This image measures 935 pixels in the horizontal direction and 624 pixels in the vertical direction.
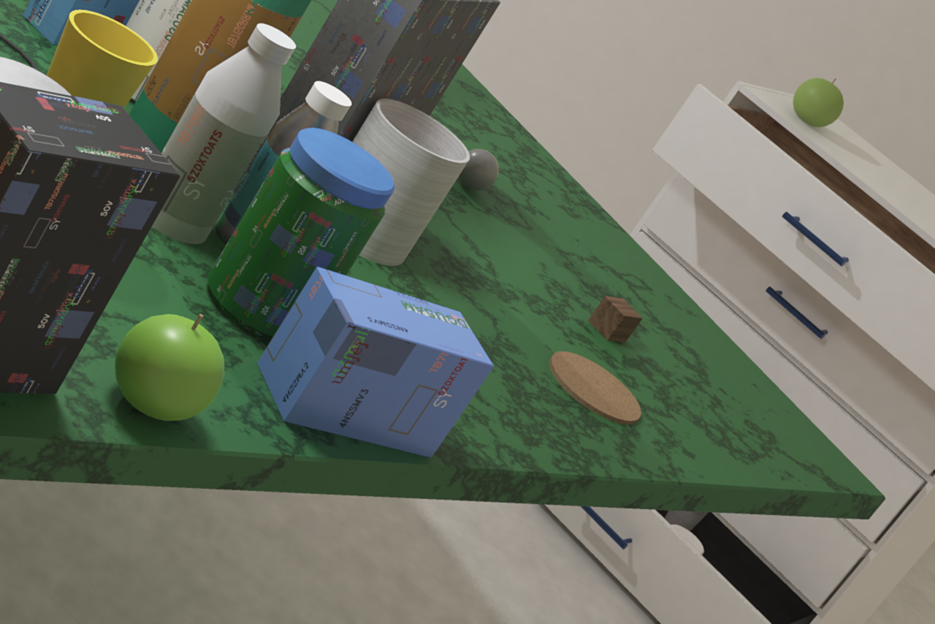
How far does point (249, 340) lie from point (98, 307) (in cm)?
21.7

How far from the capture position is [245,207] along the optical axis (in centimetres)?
121.8

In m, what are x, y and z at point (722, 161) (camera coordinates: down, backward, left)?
(-0.230, -2.594, -0.390)

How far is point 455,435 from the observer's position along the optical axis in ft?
3.875

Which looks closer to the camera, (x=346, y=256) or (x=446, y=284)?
(x=346, y=256)

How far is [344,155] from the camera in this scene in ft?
3.692

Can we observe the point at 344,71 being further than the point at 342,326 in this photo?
Yes

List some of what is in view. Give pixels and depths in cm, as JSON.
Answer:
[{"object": "box", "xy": [373, 364], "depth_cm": 106.2}, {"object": "bottle", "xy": [223, 134], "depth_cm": 115.7}]

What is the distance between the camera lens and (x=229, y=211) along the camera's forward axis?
48.37 inches

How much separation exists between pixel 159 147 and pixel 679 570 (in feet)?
5.143

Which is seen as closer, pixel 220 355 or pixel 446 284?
pixel 220 355

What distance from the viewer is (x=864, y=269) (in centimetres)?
246.9

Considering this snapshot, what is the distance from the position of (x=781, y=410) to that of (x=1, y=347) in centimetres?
90.3

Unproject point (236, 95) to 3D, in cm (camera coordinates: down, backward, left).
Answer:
(-14.7, -114.8, 15.7)

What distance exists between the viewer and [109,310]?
1.057 meters

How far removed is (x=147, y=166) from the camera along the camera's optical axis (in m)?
0.876

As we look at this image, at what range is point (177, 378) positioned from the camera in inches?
37.40

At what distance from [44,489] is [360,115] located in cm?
92.0
